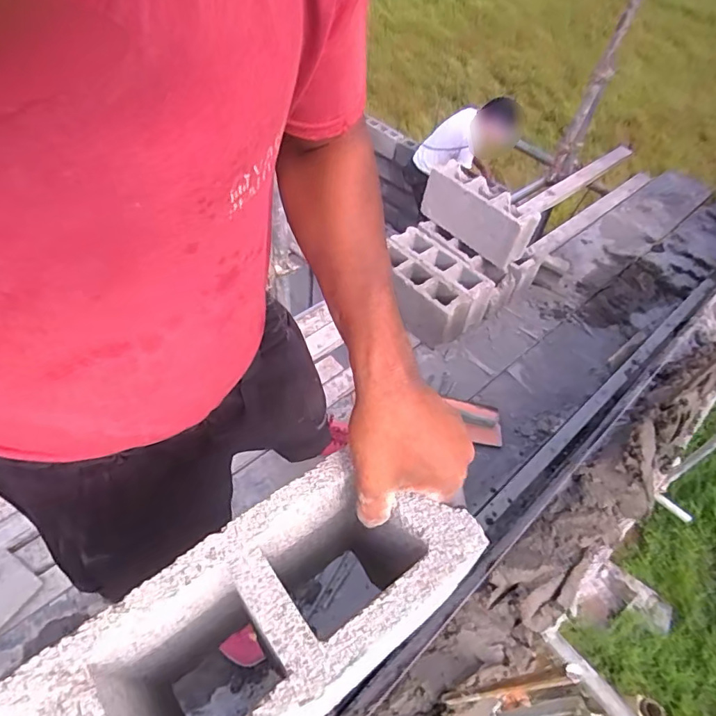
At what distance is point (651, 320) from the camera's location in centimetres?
200.0

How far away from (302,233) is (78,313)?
0.646 feet

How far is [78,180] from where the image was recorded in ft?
0.652

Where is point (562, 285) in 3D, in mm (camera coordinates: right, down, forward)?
(859, -305, 2066)

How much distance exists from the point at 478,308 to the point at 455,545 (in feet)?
5.053

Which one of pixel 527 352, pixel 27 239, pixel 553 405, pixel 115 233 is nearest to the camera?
pixel 27 239

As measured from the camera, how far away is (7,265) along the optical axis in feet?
0.673

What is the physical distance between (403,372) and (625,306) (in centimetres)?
203.9

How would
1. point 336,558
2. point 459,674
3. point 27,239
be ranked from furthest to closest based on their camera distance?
point 459,674 → point 336,558 → point 27,239

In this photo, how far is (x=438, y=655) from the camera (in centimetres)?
65.7

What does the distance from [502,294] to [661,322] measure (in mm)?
692

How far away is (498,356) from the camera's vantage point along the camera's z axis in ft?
5.999

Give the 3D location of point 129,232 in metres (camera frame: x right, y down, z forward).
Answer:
(-0.111, -0.061, 0.239)

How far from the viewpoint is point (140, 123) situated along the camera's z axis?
7.84 inches

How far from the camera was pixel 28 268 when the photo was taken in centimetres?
21.3

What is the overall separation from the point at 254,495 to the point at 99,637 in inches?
44.50

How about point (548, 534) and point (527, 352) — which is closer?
point (548, 534)

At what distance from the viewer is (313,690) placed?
282 mm

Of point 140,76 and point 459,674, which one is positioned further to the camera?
point 459,674

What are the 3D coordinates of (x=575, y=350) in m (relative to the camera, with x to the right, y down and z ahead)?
(0.837, -0.031, 1.891)

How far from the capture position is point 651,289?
84.36 inches

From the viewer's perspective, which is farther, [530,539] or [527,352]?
[527,352]

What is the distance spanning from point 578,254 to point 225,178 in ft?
7.542
